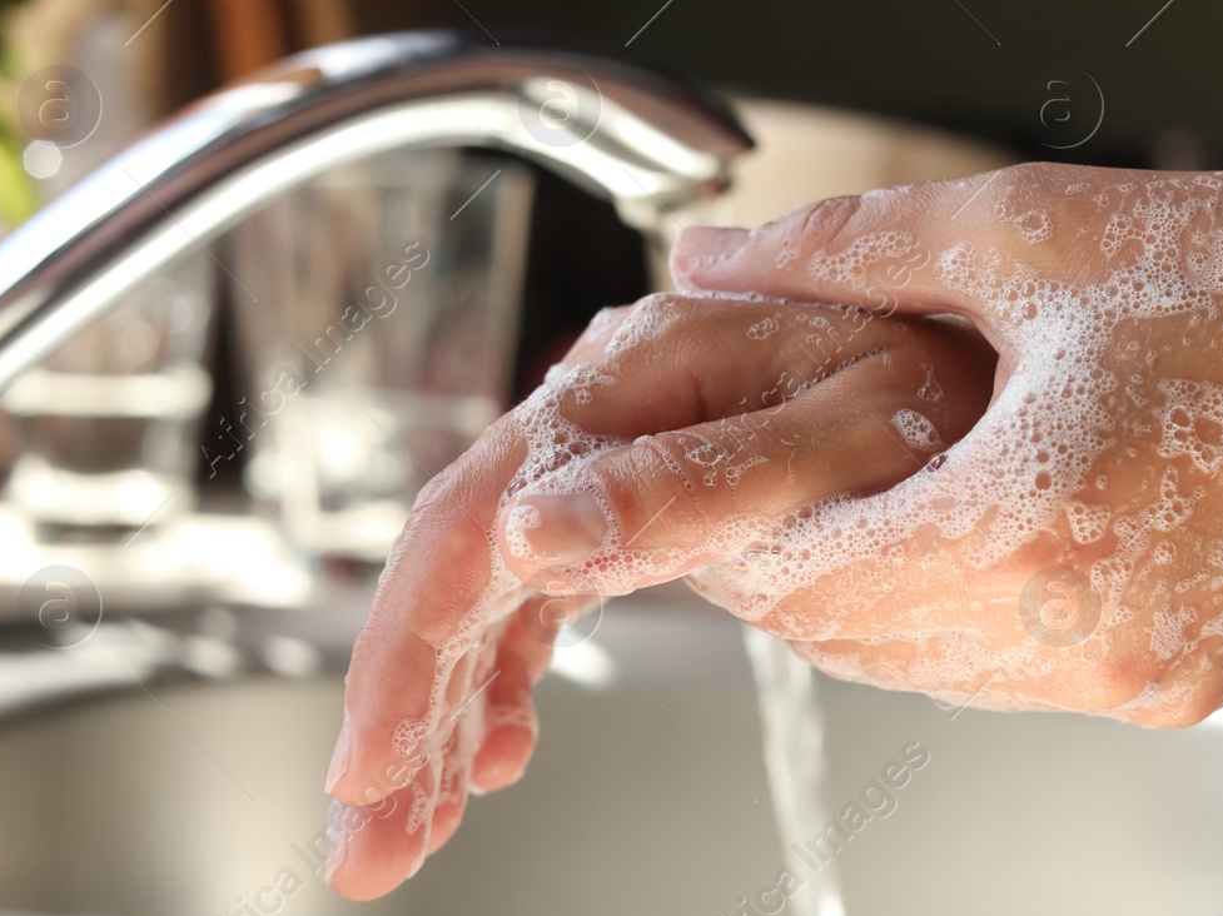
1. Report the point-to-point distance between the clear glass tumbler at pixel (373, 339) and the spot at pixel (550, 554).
348mm
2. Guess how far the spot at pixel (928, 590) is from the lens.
265mm
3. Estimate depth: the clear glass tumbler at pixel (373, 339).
583mm
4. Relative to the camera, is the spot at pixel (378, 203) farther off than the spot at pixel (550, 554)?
Yes
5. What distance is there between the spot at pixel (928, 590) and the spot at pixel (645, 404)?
45mm
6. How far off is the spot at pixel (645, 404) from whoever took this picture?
280mm
